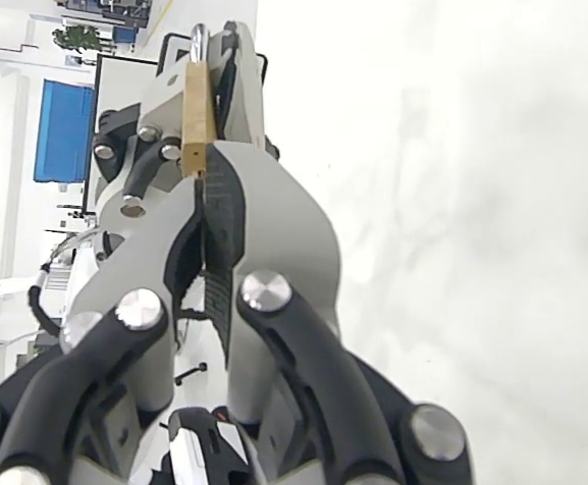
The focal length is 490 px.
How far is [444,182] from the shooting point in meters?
0.32

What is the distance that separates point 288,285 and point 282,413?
2.1 cm

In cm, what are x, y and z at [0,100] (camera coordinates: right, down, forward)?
(-351.2, -171.9, 528.9)

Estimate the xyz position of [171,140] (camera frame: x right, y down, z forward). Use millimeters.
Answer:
(-46, -41, 191)

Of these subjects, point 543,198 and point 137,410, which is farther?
point 543,198

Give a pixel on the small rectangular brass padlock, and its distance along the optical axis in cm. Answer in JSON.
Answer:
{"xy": [196, 116], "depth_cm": 15.9}

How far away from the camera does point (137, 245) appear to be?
102 millimetres

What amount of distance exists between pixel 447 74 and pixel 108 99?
200.3cm

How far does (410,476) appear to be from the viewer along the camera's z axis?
0.244 ft

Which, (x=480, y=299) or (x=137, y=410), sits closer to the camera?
(x=137, y=410)

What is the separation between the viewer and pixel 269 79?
0.57 m

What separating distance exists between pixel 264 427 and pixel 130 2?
230.17 inches

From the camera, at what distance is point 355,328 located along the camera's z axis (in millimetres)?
412

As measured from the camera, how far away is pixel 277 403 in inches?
3.42

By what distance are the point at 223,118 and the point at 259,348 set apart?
107mm

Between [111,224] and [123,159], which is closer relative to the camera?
[123,159]

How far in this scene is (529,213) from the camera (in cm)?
26.4

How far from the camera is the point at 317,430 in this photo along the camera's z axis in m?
0.07
